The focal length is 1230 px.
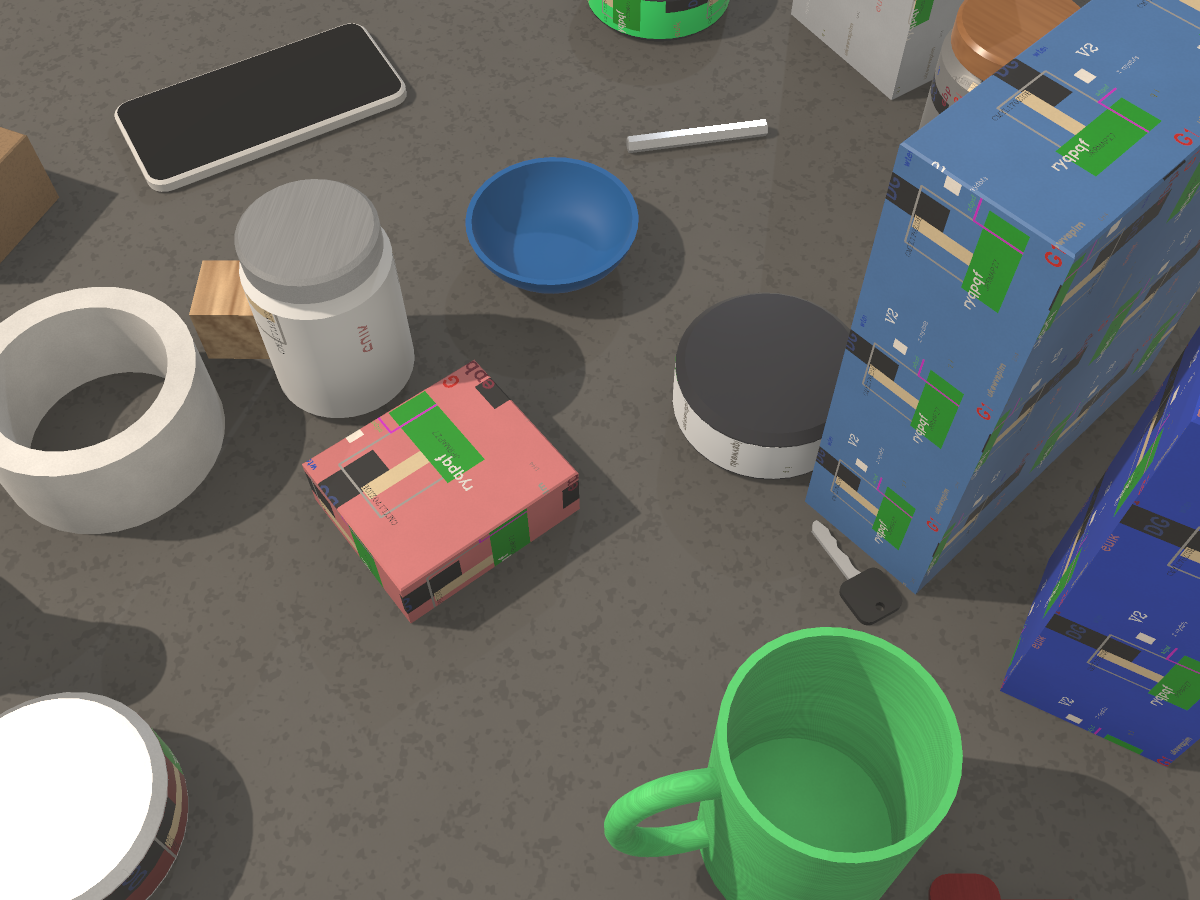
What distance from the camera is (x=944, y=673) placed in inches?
19.59

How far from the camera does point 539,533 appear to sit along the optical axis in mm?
530

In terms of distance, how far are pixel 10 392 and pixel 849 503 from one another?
368 mm

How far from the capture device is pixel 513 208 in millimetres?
625

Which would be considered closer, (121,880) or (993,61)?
(121,880)

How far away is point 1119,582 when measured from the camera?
1.314ft

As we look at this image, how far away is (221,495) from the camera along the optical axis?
54.5 cm

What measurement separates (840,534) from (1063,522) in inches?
3.86

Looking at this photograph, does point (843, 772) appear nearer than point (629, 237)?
Yes

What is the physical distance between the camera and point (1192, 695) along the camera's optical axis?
43.0 cm

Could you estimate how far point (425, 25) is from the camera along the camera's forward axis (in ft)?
2.358

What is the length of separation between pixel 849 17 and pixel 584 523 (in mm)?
338

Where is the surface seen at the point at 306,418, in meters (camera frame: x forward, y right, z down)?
(0.567, -0.136, -0.015)

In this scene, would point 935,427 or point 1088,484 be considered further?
point 1088,484

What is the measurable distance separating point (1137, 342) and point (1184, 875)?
0.209m

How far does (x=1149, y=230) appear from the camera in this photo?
15.16 inches

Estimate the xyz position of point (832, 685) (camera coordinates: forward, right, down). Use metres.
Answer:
(0.431, 0.082, 0.083)
